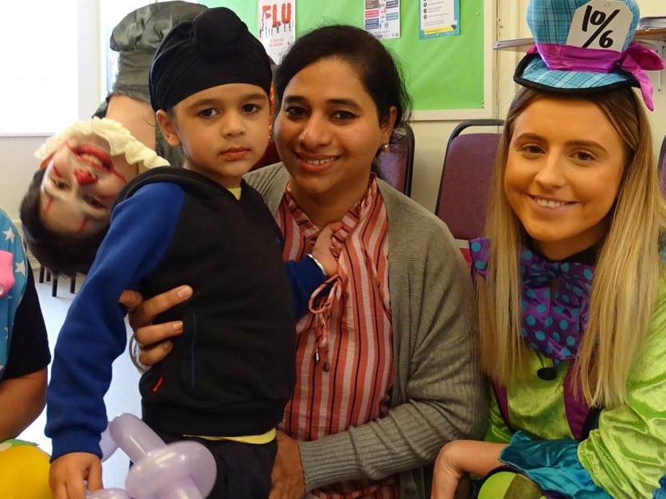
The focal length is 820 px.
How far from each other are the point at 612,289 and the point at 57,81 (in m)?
6.07

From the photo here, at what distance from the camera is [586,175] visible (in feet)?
4.29

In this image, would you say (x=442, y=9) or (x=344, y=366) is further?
(x=442, y=9)

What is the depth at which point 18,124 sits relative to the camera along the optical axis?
638 cm

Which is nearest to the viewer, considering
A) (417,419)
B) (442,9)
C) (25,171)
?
(417,419)

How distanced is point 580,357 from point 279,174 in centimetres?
68

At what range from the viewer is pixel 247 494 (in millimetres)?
1272

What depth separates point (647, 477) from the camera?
1242 mm

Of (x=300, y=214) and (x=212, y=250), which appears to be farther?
(x=300, y=214)

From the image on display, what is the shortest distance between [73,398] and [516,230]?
31.4 inches

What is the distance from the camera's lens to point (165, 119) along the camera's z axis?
1.37 metres

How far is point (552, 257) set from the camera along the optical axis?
1.44 meters

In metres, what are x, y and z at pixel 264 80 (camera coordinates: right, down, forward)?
(-0.12, -0.28, 1.37)

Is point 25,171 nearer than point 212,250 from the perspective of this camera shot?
No

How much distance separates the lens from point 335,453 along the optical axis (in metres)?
1.47

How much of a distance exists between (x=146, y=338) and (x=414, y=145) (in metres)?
2.52

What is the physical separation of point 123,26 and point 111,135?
848 mm

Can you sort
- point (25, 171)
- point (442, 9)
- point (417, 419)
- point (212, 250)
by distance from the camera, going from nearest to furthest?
point (212, 250), point (417, 419), point (442, 9), point (25, 171)

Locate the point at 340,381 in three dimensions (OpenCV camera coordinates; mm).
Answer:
(12, 244, 1520)

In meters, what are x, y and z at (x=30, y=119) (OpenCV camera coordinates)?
(-2.43, -1.05, 6.46)

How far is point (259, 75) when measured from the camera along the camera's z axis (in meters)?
1.35

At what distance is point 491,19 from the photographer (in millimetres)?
3464

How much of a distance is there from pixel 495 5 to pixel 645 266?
2.39 metres
